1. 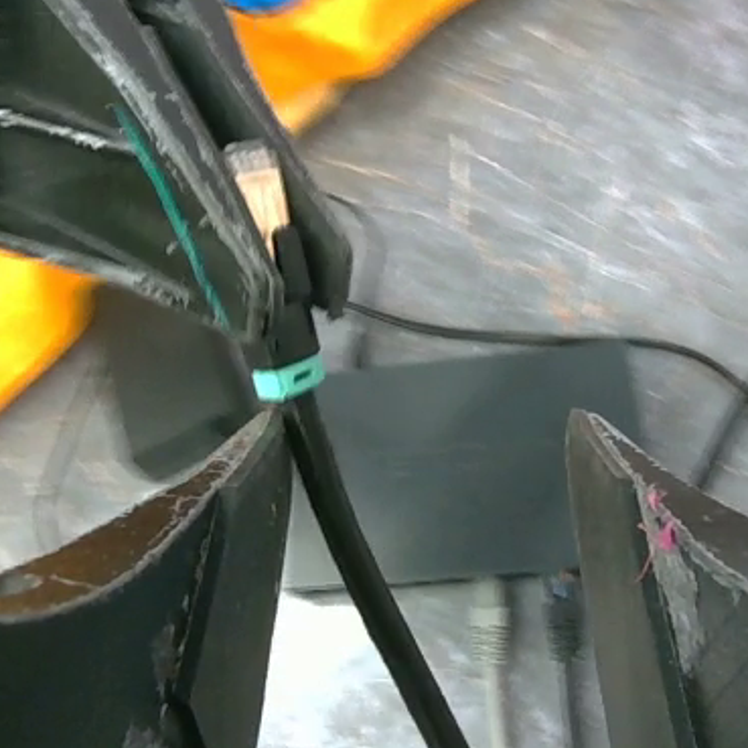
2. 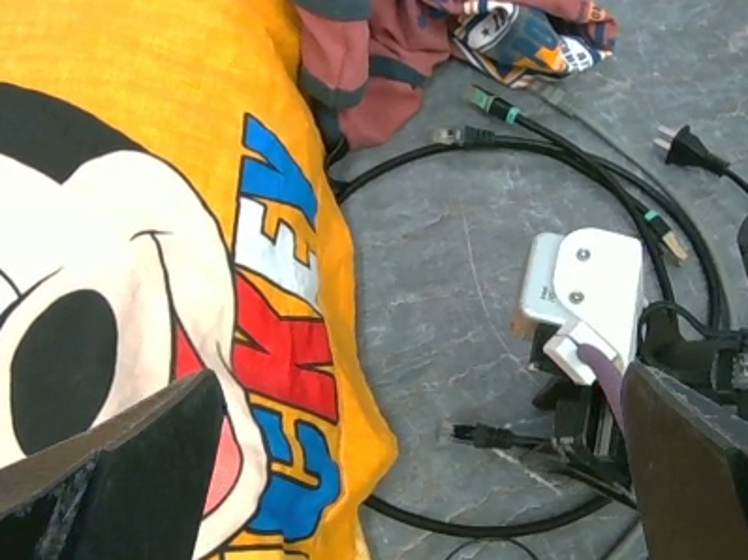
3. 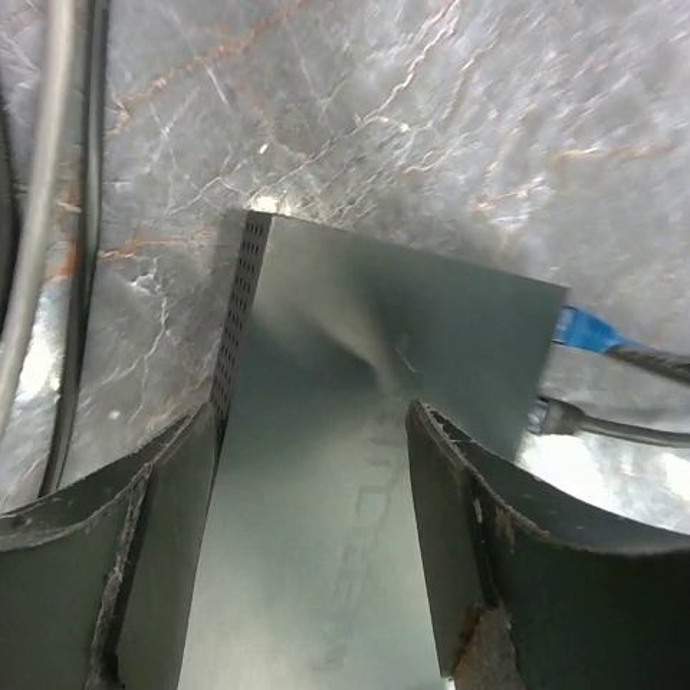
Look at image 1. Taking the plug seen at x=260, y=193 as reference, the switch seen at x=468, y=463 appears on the right side in the photo.
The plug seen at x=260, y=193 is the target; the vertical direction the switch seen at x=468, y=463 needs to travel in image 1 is up.
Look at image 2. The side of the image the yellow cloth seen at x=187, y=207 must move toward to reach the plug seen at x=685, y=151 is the right.
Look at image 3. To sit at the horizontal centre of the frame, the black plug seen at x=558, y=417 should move left.
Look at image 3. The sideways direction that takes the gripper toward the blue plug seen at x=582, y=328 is right.
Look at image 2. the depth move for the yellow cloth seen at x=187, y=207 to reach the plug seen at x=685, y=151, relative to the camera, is farther
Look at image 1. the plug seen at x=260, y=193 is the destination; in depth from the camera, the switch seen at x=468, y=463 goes closer
